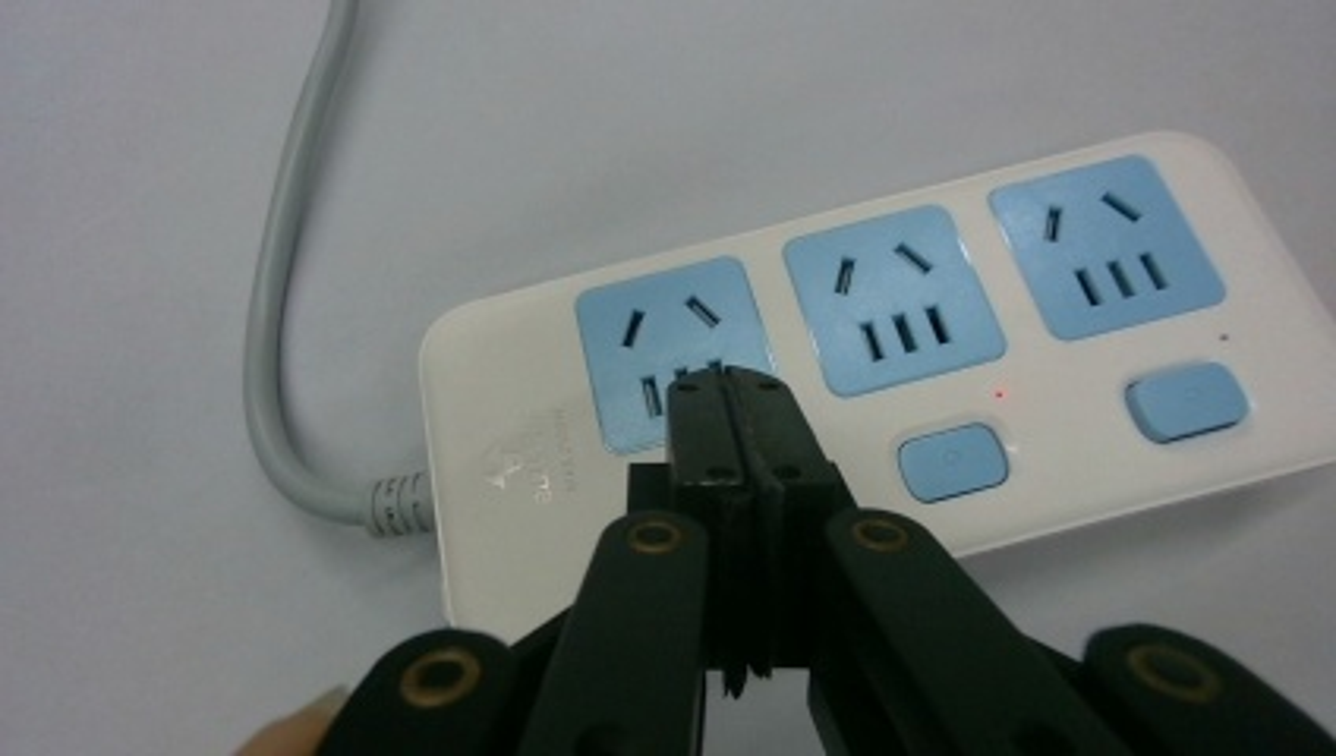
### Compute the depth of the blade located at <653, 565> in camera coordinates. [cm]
Not in this picture

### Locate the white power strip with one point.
<858, 335>

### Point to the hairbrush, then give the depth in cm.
Not in the image

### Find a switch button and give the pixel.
<950, 464>

